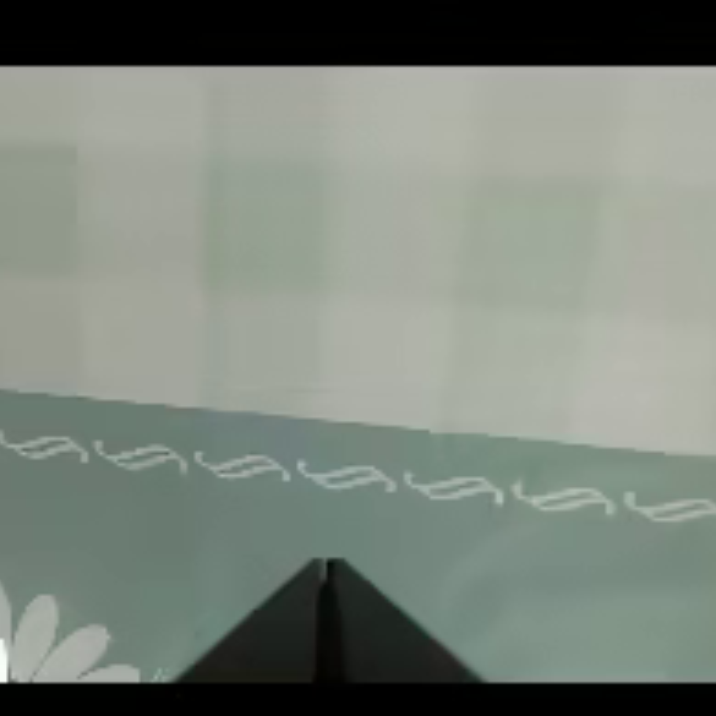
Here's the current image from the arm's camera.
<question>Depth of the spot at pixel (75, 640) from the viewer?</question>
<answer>Maybe 315 mm.</answer>
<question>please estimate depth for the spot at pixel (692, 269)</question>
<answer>The camera is 266 mm from the spot at pixel (692, 269).</answer>
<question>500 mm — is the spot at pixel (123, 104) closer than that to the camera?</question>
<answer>yes</answer>
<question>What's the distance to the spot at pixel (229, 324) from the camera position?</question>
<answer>Roughly 283 mm.</answer>
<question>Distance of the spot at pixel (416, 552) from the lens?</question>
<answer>Approximately 294 mm.</answer>
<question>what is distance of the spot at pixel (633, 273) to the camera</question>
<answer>268 mm, roughly.</answer>
